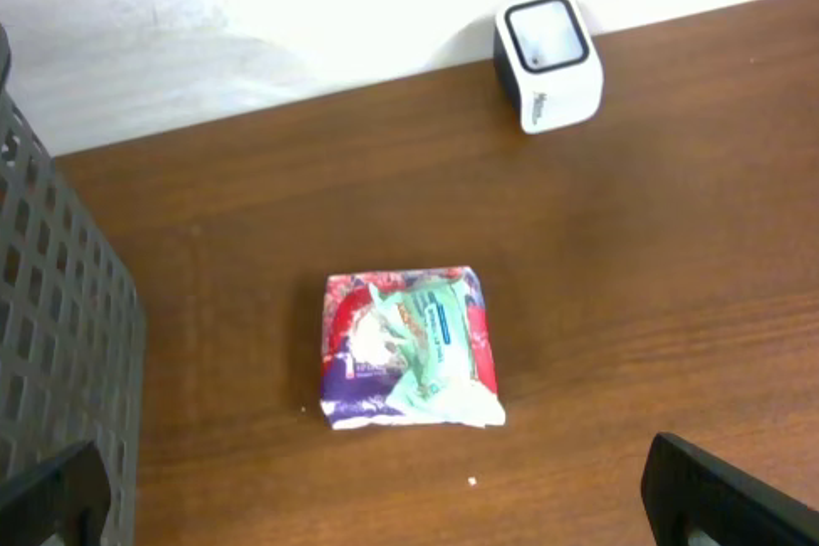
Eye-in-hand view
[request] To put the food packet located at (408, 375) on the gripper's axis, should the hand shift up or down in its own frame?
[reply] Go down.
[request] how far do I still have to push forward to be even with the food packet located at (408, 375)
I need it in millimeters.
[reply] 252 mm from the fingertips.
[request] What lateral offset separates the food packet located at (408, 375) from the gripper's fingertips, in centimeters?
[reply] From here, 2.1 cm right.
